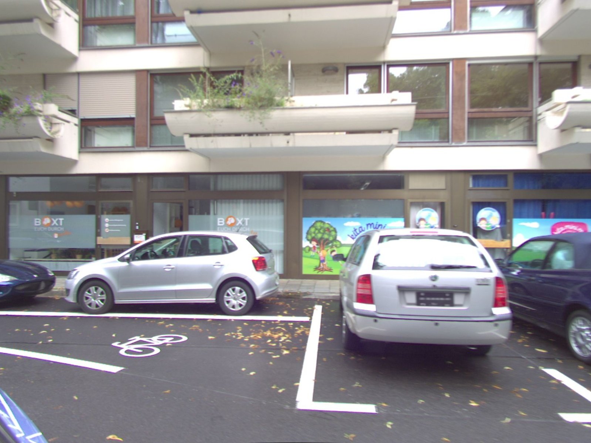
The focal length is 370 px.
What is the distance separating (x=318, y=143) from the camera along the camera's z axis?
8156 mm

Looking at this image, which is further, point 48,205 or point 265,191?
point 48,205

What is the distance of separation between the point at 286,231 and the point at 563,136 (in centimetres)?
663

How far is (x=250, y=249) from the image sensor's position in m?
6.36

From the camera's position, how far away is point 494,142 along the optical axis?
30.2ft

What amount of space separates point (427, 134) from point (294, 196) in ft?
12.5

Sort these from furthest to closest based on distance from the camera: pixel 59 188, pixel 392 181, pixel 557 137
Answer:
pixel 59 188 > pixel 392 181 > pixel 557 137

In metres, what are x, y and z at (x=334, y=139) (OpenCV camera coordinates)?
(0.86, -1.75, 8.11)

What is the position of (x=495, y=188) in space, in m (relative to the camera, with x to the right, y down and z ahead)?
(4.97, -0.80, 9.15)

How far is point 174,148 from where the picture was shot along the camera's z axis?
32.7ft

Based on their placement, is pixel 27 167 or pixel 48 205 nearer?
pixel 27 167

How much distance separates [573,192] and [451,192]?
9.47ft

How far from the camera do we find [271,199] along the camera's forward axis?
9.75m

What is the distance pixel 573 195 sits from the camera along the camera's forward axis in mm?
9000

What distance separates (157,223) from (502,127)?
9.68 metres

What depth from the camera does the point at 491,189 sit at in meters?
9.17

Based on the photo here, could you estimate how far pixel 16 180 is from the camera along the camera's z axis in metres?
10.9

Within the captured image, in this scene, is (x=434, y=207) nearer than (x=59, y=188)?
Yes

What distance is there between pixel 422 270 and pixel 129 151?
28.2 ft

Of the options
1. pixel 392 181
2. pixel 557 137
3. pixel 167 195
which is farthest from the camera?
pixel 392 181

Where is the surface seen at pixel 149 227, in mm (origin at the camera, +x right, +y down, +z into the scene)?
(-3977, 164, 10039)

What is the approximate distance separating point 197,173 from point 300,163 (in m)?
2.81

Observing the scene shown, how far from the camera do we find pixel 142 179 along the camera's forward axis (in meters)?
10.1
